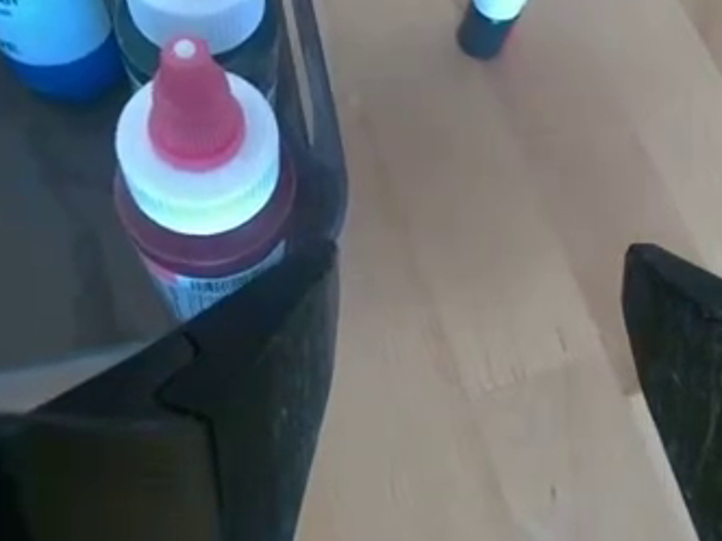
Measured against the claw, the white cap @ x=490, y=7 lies right.
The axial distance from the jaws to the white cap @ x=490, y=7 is 0.149 metres.
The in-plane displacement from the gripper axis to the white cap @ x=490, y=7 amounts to 0.013 metres right and 0.023 metres up.
